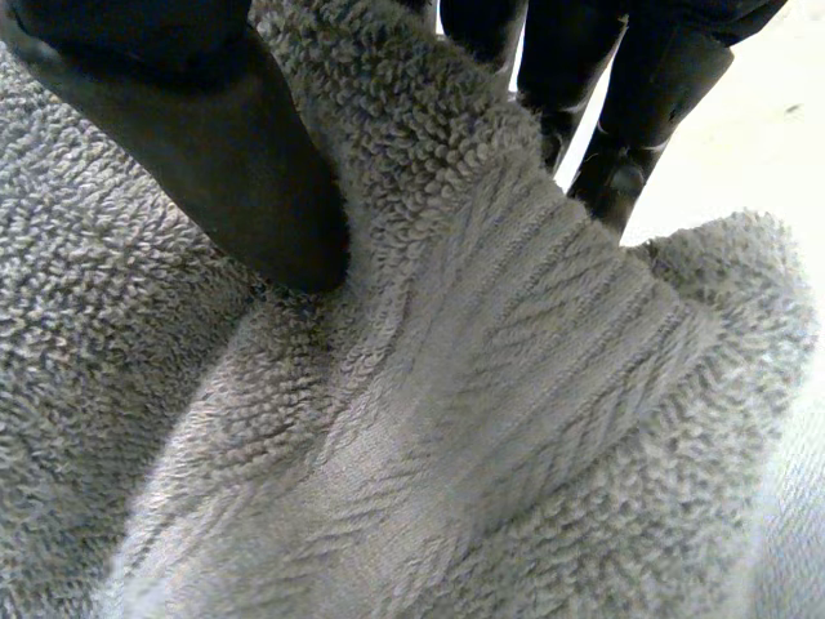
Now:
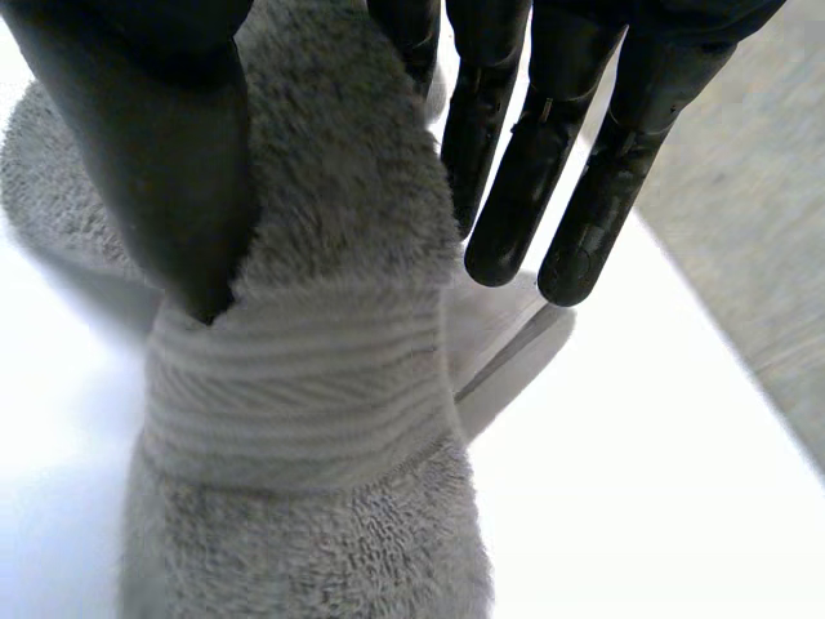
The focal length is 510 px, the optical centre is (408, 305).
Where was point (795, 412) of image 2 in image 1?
out of view
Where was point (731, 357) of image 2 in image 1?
out of view
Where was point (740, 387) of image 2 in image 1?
out of view
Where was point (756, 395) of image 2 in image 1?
out of view
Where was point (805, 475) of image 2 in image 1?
out of view
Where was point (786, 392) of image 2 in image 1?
out of view
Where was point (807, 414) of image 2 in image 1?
out of view
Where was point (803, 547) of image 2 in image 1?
out of view
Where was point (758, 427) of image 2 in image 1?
out of view
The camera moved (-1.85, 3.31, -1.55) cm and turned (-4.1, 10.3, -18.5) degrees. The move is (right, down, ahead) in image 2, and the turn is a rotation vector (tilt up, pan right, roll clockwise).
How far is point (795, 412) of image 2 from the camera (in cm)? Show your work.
Same point in image 1: out of view, so can't triangulate
Depth by eye ~ 51.4 cm
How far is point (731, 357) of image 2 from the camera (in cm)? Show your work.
Same point in image 1: out of view, so can't triangulate
Depth by eye ~ 53.2 cm
